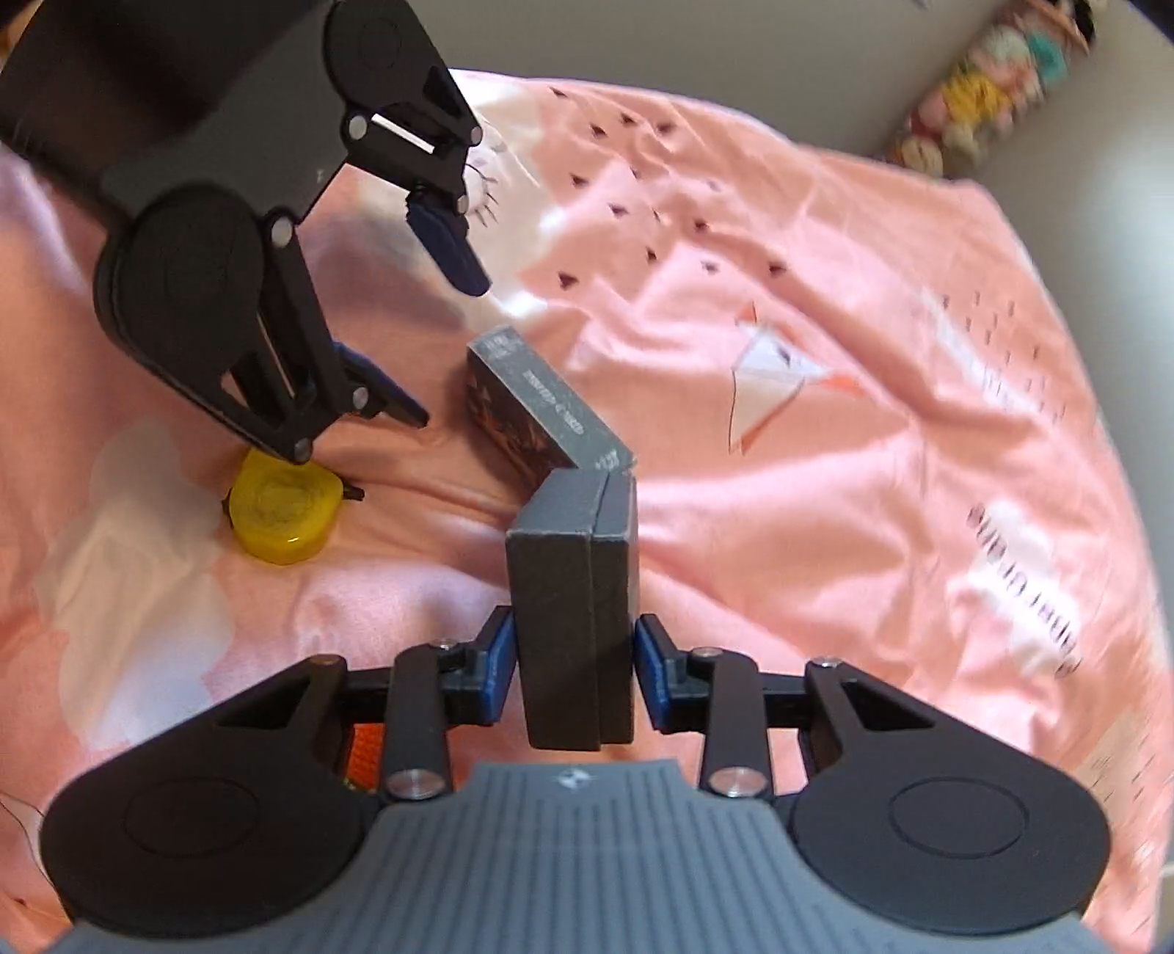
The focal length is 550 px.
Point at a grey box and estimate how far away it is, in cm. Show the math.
Pixel: (572, 541)
Endpoints: (514, 611), (636, 608)
Size in pixels = √((636 − 514)² + (611 − 608)²) = 122 px
True size ≈ 3.1 cm
Distance = focal length × true size ÷ size in pixels = 550 × 3.1 ÷ 122 = 14.0 cm
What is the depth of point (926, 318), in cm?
43.4
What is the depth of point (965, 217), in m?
0.586
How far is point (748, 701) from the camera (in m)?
0.079
